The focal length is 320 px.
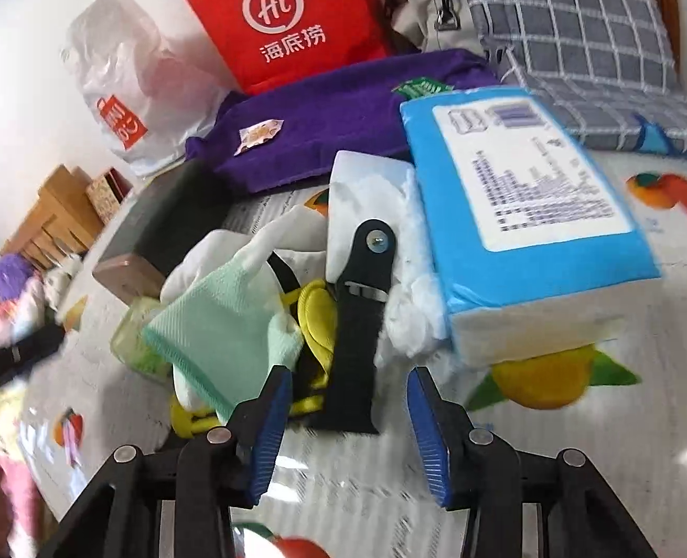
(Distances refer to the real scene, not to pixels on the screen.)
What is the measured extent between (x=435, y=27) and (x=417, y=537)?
466 mm

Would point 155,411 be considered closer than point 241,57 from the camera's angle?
Yes

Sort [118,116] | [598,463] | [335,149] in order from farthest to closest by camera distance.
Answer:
[118,116], [335,149], [598,463]

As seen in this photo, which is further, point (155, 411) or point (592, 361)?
point (155, 411)

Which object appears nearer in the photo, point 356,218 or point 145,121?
point 356,218

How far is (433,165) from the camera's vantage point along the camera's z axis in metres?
0.137

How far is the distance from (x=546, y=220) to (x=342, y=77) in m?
0.360

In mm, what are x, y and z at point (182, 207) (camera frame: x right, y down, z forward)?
(-129, -58, 232)

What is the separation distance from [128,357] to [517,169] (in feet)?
0.839

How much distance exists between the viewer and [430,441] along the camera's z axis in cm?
7.7

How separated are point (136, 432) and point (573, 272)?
0.862ft

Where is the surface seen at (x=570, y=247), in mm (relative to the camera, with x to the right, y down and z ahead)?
(77, -11, 90)

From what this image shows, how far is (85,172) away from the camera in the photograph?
718 mm

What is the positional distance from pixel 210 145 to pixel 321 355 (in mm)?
340

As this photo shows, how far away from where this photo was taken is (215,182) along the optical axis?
268 mm

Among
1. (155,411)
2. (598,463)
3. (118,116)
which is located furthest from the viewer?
(118,116)

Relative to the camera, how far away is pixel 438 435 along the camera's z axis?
0.073 m

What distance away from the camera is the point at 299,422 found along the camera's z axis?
0.146 metres

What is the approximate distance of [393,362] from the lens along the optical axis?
14.9 cm

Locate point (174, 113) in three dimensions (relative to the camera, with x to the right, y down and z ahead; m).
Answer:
(-0.250, -0.248, 0.386)

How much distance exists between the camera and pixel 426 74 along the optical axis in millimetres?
313

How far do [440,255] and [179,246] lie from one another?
20.1 cm

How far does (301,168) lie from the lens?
0.800ft
